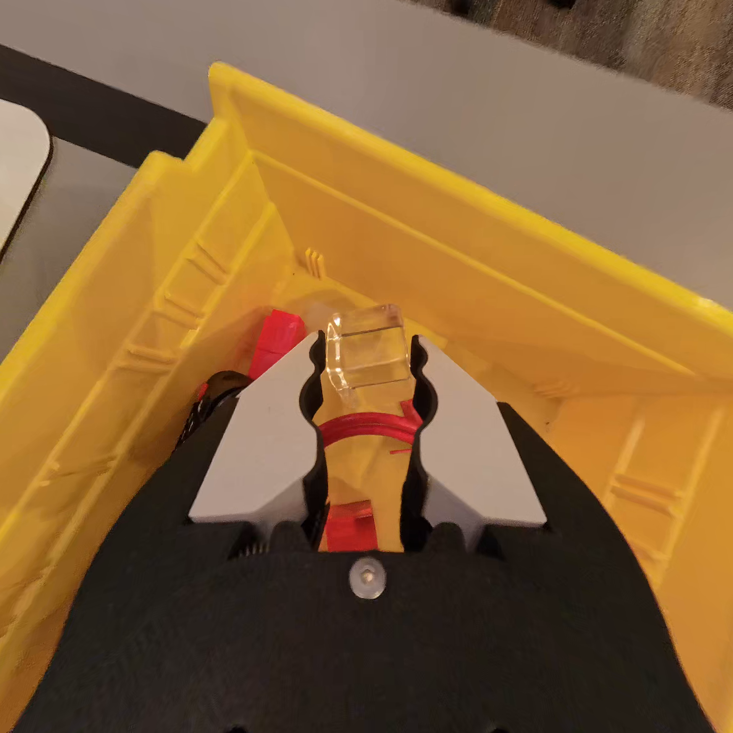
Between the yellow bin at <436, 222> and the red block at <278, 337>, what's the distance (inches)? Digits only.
4.0
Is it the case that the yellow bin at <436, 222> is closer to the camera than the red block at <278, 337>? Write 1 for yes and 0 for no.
1
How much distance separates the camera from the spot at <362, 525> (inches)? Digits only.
6.1
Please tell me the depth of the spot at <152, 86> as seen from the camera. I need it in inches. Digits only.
8.2
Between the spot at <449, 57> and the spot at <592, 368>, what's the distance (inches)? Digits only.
9.1
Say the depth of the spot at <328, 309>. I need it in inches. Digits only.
7.5
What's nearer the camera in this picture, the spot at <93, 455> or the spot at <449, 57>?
spot at <93, 455>
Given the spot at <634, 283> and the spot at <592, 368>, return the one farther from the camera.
spot at <592, 368>
